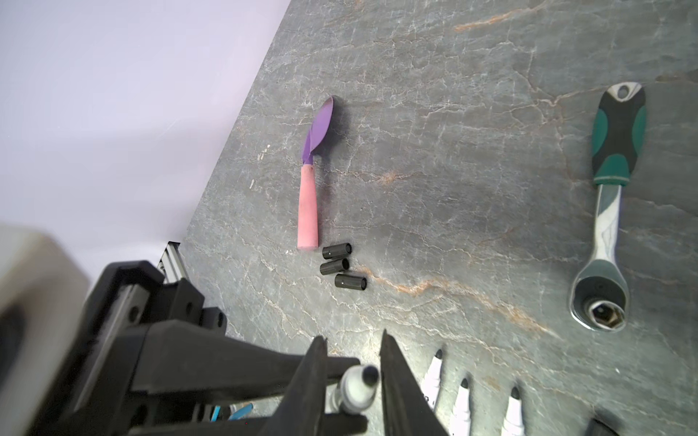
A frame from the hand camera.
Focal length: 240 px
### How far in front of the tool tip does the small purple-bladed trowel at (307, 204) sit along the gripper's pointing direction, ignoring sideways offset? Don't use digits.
two hundred ten millimetres

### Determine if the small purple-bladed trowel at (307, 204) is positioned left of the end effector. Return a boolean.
true

